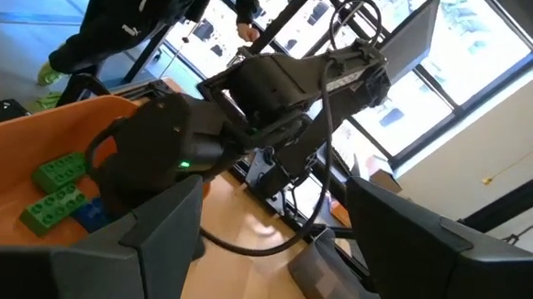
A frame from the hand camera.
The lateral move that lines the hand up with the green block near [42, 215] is 22 cm left.
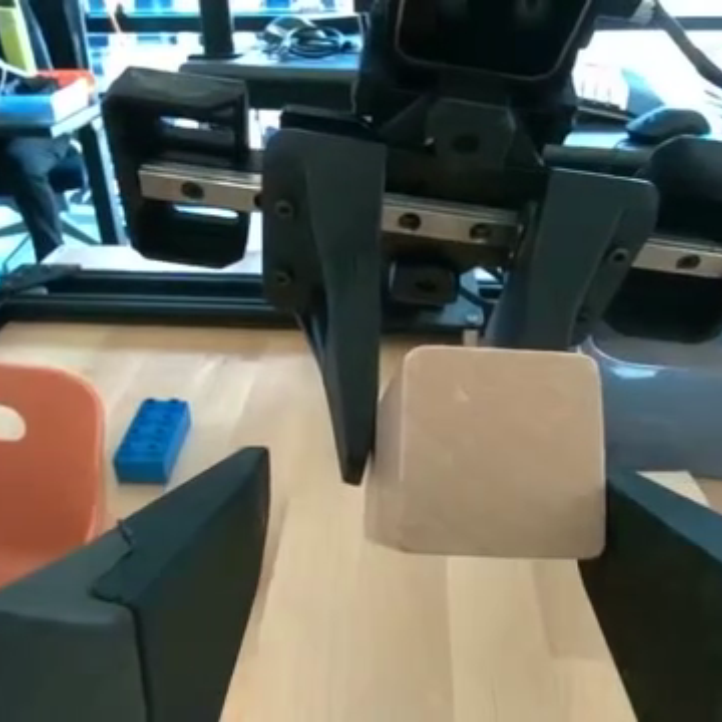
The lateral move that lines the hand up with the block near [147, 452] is 14 cm left.
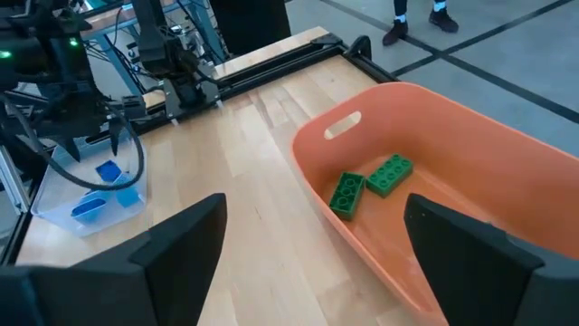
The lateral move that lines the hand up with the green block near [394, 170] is 13 cm right.
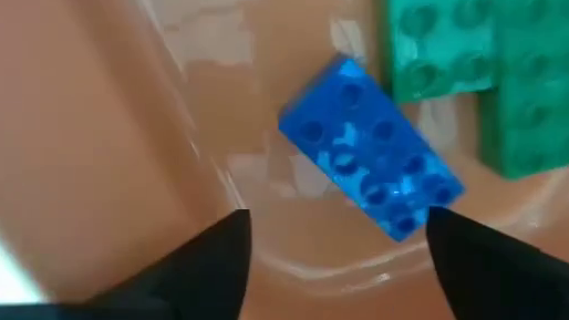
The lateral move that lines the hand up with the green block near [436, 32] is 3 cm right.
